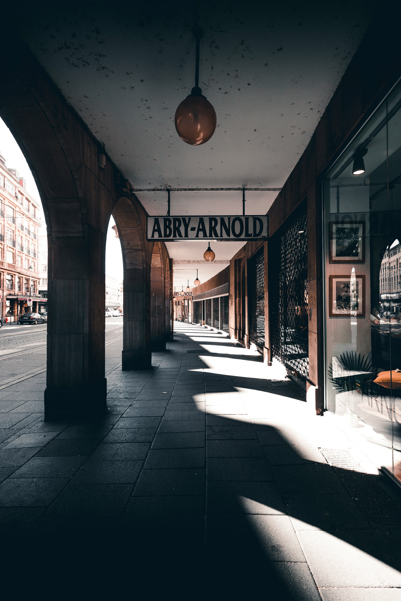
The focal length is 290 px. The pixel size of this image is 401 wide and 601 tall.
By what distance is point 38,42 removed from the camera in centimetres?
266

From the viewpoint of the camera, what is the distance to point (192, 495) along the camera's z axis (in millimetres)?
2300

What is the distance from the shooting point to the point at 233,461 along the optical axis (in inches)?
111

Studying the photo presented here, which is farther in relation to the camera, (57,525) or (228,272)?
(228,272)

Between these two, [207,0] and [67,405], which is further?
[67,405]

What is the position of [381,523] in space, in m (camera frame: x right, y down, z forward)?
(1.28, 1.58, 2.02)

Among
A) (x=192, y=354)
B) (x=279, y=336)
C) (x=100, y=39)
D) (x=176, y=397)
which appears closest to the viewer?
(x=100, y=39)

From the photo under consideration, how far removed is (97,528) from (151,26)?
13.0 feet

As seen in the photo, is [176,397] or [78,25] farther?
[176,397]

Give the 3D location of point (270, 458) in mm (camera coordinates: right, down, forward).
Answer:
(710, 1587, 2872)

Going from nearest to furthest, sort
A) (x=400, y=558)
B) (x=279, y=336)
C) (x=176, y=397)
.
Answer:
1. (x=400, y=558)
2. (x=176, y=397)
3. (x=279, y=336)

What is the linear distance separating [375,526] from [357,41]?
4.03 m

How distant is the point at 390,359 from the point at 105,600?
2.59 metres

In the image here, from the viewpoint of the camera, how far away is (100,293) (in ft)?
14.8

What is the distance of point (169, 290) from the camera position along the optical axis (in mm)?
14253

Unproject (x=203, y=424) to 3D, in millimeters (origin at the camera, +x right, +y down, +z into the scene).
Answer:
(39, 1617, 3712)

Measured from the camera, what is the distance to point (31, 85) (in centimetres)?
278

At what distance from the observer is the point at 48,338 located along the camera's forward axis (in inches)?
159

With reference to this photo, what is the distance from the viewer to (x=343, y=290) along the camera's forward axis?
397 cm

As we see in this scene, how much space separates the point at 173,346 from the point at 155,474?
947 cm

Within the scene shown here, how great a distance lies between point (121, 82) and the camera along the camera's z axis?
311cm

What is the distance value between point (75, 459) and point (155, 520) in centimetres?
126

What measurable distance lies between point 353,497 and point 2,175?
137 feet
